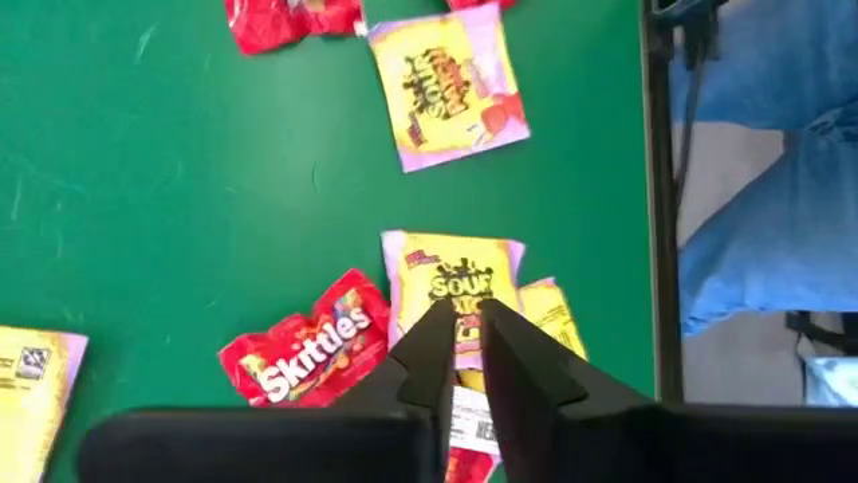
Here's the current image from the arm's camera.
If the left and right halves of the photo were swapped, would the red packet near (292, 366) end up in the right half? Yes.
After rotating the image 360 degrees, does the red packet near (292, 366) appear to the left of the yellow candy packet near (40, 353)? No.
